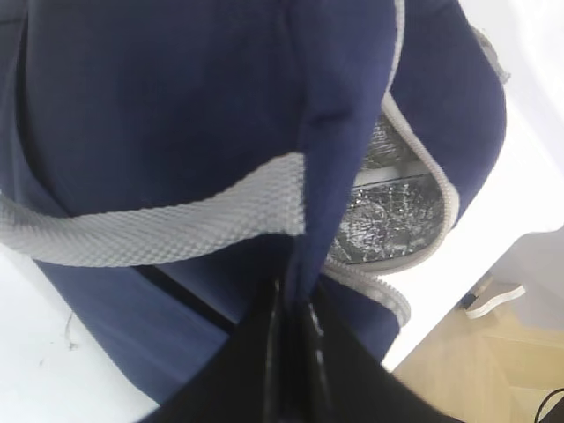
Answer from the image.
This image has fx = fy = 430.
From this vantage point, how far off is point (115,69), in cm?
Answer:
12.6 cm
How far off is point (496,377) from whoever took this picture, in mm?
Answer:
1316 mm
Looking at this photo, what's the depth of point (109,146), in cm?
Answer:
12.7 cm
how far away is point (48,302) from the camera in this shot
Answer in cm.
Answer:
23.0 cm
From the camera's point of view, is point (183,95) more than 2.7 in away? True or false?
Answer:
true
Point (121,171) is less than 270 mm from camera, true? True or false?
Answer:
true
